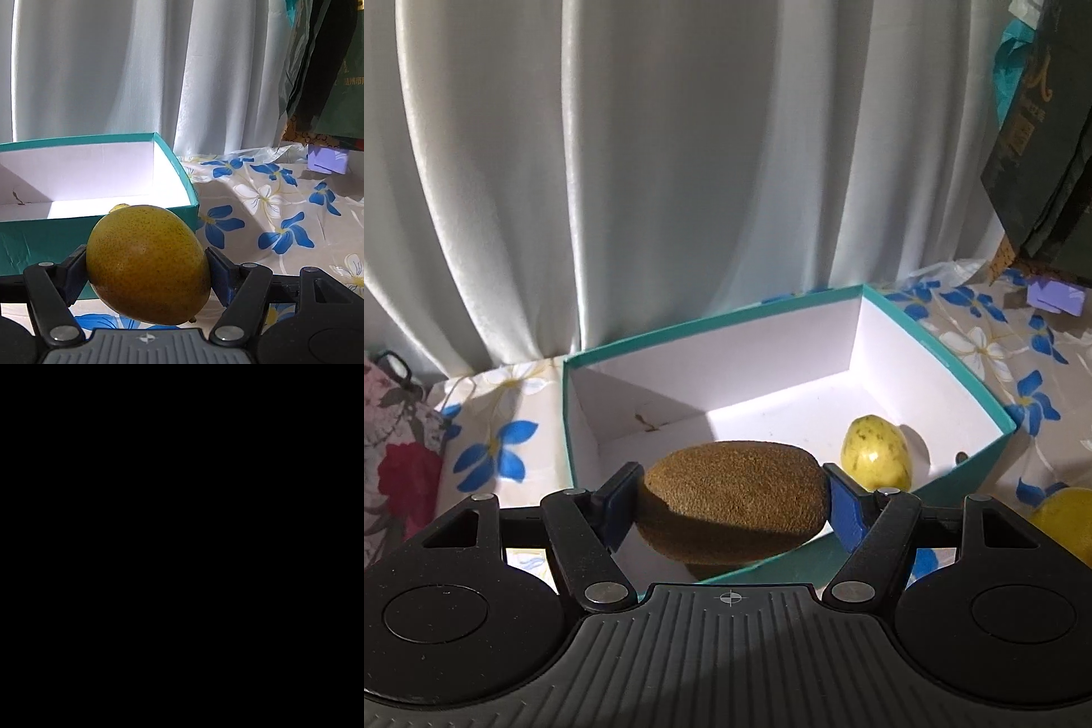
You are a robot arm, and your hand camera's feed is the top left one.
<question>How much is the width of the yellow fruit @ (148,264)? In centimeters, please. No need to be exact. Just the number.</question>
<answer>5</answer>
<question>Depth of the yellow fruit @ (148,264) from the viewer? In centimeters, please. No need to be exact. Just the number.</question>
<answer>10</answer>
